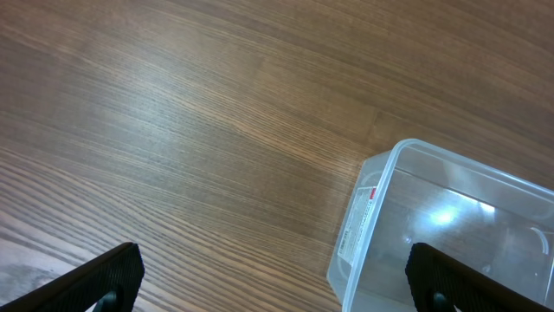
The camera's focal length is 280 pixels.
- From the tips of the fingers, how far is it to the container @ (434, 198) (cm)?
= 34
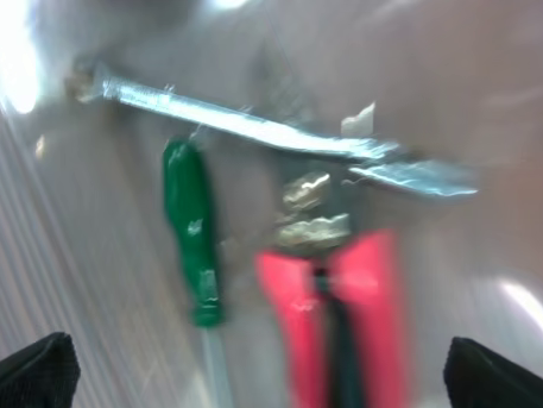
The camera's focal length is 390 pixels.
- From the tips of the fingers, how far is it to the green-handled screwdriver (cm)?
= 7
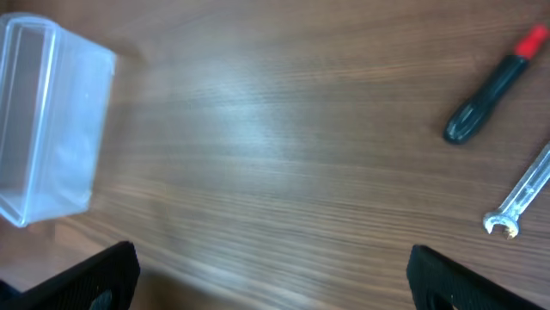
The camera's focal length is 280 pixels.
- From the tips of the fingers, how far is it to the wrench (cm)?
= 22
